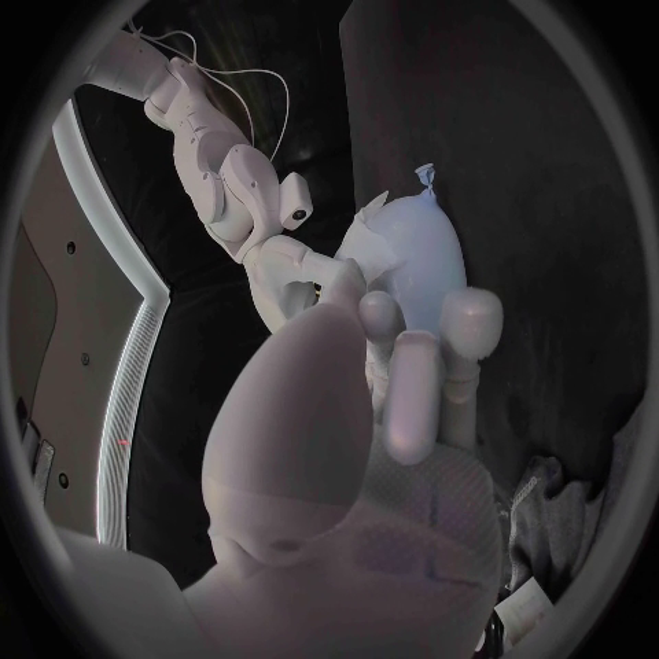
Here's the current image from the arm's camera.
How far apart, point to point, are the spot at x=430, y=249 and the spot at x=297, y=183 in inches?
~6.2 inches

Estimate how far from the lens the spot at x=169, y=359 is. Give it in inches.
~39.6 inches

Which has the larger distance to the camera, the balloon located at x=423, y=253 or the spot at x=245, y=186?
The spot at x=245, y=186

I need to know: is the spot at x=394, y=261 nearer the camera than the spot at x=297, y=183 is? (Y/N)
Y

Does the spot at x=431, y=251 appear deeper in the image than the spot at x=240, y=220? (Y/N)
N

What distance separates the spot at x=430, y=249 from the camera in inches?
~5.0 inches

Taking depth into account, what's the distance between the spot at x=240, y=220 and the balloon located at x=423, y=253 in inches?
~7.5 inches

